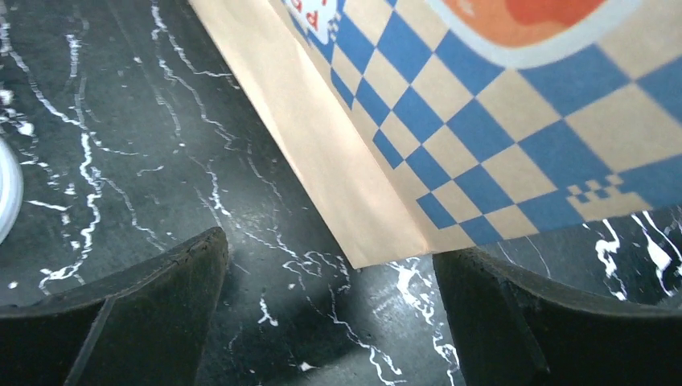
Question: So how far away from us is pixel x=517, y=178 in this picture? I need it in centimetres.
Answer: 7 centimetres from the camera.

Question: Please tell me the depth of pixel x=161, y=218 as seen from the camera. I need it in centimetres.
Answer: 19 centimetres or so.

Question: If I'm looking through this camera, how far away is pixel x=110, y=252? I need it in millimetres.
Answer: It's 180 millimetres away.

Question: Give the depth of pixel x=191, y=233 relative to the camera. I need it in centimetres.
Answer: The depth is 19 centimetres.

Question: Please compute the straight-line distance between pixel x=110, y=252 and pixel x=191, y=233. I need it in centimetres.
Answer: approx 4 centimetres

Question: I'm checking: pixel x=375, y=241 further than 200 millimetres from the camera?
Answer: No.

